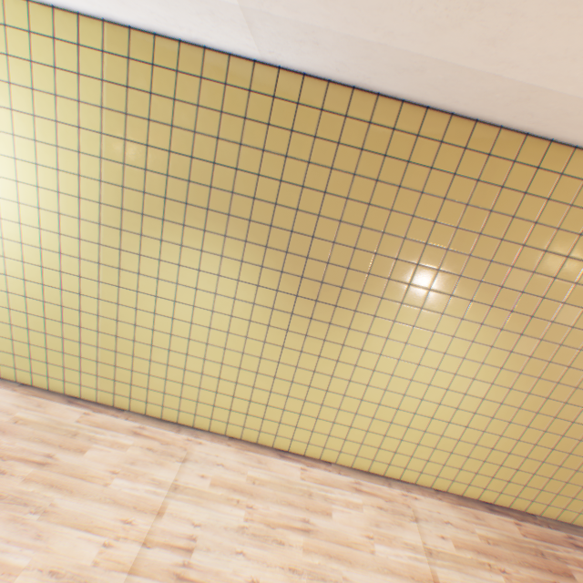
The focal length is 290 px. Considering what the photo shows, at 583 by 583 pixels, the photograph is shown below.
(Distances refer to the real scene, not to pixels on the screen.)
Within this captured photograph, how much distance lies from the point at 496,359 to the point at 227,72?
164 inches

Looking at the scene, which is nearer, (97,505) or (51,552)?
(51,552)

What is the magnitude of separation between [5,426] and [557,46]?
5882mm

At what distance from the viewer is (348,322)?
3.41 metres

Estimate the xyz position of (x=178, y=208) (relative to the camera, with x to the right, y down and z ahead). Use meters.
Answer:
(-1.20, -0.89, 3.12)

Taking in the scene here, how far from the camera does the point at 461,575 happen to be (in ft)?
10.5

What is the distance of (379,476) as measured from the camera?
4.12 meters

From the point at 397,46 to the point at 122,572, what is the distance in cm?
460

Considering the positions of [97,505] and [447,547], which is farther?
[447,547]

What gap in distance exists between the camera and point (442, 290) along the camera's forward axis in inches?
126

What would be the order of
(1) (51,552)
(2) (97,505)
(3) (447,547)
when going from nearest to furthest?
1. (1) (51,552)
2. (2) (97,505)
3. (3) (447,547)

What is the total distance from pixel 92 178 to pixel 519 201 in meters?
4.35

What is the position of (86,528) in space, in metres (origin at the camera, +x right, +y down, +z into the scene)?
(-1.96, 2.27, 2.79)

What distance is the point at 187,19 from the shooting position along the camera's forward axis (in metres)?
2.19

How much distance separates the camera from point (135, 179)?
3.06 m

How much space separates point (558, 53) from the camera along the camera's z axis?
1.48 meters

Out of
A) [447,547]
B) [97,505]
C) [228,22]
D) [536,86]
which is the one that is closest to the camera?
[536,86]

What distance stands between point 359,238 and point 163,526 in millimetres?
3570

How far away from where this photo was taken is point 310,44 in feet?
6.78

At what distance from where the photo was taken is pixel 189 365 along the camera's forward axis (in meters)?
3.79

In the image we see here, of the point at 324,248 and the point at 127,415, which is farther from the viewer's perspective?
the point at 127,415

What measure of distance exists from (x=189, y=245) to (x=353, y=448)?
3.44 metres

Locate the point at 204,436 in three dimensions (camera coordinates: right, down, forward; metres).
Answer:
(-1.20, 2.01, 4.02)
